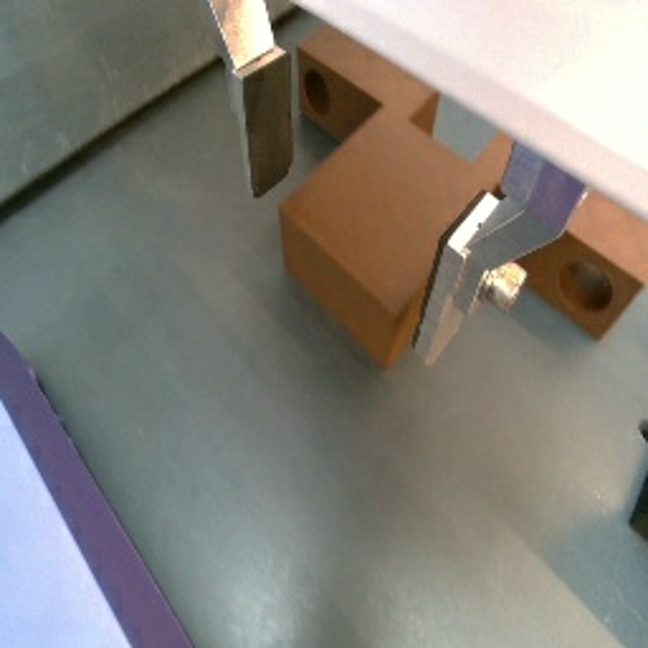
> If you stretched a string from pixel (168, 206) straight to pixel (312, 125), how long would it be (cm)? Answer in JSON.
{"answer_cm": 8.9}
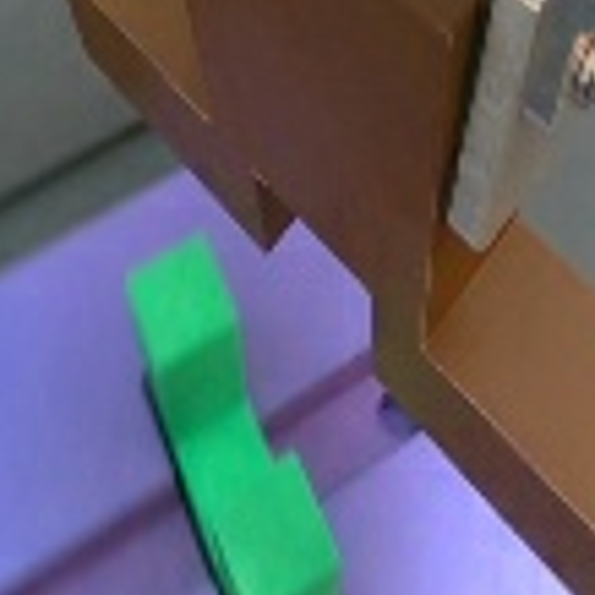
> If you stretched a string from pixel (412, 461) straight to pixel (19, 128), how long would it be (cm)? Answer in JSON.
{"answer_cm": 24.3}
